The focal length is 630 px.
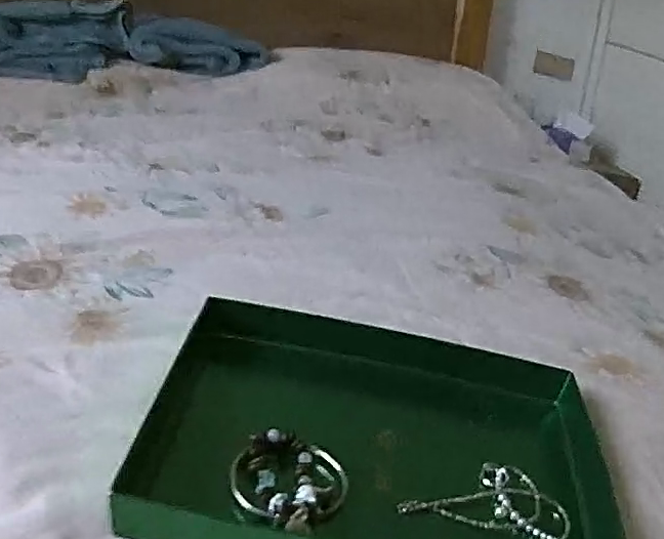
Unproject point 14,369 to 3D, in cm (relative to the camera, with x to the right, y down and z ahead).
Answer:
(-23.1, 6.6, 41.5)

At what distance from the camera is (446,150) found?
3.931ft

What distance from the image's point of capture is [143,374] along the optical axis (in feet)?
1.429

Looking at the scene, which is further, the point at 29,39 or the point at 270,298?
the point at 29,39

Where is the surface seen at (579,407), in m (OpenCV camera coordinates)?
(0.192, 0.094, 0.450)

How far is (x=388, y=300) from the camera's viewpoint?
59.5 cm

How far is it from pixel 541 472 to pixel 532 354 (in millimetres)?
153

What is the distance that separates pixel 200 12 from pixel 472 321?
1409mm

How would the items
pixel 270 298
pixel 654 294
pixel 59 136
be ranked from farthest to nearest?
1. pixel 59 136
2. pixel 654 294
3. pixel 270 298

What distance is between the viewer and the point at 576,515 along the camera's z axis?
0.382 metres

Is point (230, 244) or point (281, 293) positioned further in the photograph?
point (230, 244)

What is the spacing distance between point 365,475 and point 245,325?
0.165 meters

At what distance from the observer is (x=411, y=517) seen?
0.356 m

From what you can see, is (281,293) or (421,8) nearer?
(281,293)

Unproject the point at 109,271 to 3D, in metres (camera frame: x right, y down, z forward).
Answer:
(-0.208, -0.003, 0.572)

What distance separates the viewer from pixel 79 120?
1.127m

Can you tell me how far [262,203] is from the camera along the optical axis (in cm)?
78.4

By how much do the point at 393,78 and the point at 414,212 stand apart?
31.93 inches

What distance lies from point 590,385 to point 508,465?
0.153m

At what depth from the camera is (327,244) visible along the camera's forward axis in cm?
69.5

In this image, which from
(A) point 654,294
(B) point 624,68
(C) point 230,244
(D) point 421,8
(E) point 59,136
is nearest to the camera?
(C) point 230,244

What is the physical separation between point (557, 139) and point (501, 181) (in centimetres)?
97.7

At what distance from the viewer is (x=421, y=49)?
1872mm
